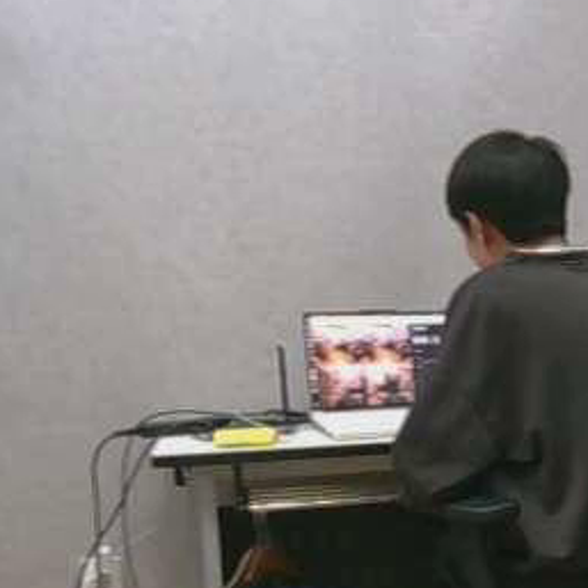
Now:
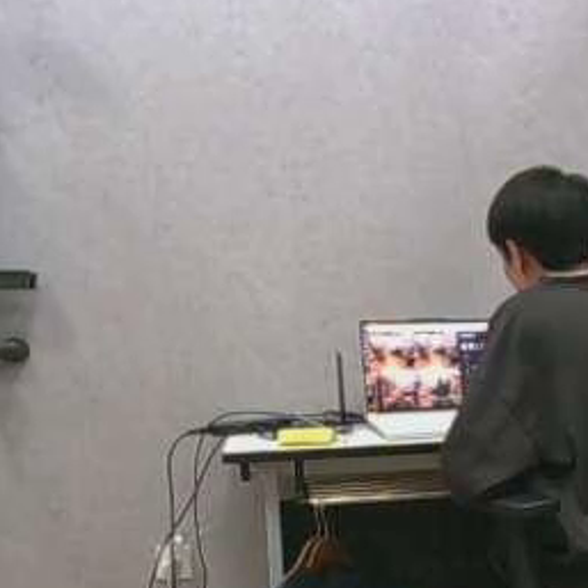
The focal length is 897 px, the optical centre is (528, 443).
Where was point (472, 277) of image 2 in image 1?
[423, 267]
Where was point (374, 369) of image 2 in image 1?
[317, 365]
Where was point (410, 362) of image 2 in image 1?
[357, 358]
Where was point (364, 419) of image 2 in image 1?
[309, 418]
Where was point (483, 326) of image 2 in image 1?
[437, 317]
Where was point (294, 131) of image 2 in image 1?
[229, 108]
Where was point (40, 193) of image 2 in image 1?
out of view
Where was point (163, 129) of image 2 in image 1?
[84, 103]
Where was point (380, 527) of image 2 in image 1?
[327, 534]
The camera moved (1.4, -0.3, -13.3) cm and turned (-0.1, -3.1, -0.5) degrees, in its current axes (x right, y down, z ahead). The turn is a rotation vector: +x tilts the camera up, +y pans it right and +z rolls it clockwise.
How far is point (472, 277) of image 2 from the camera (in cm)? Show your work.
In image 1: (423, 267)
Lens distortion: small
With the camera's turn undone = (423, 267) rotated by (0.1, 3.1, 0.5) degrees = (473, 266)
Disparity in y = 266 − 277 = -11 px
Pixels from centre = 266 − 443 = -177 px
Depth = (focal length × move down − pixels from centre × move ahead) / disparity = (897 × (-0.3) − (-177) × (-13.3)) / (-11) = (-269.1 − 2354.1) / (-11) = -2623.2 / (-11) = 238.5 cm
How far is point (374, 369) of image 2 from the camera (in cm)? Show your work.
In image 1: (317, 365)
Lens distortion: small
With the camera's turn undone = (317, 365) rotated by (0.1, 3.1, 0.5) degrees = (368, 363)
Disparity in x = 368 − 374 = -6 px, too small to triangulate
Estimated depth ≈ 215.4 cm
